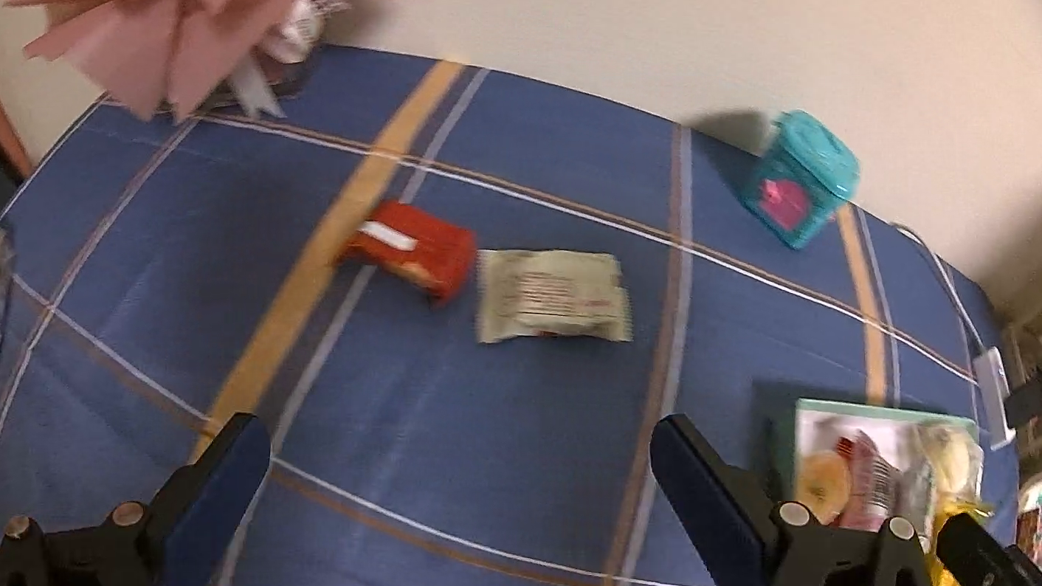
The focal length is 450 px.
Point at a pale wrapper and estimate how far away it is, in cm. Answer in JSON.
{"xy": [552, 297], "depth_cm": 25.7}
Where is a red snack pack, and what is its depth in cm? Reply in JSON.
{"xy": [412, 253], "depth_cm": 26.1}
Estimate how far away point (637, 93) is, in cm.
37.4
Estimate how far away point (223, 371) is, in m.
0.24
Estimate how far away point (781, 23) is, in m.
0.26
